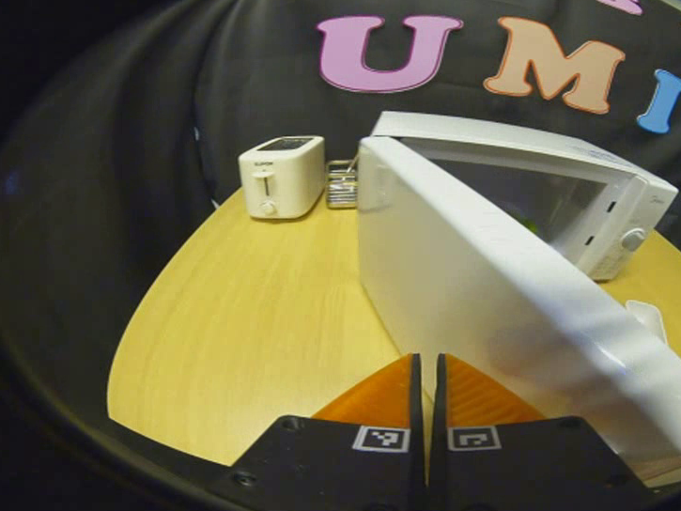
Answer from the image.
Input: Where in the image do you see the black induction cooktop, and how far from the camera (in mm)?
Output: Not found.
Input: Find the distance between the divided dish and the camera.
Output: Not in frame.
Input: I want to know how far the white toaster is from the camera.
Output: 512 mm.
Input: Is the spot at pixel 332,118 nearer the camera than the spot at pixel 296,191 is?
Output: No.
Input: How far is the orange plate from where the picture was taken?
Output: Not in view.
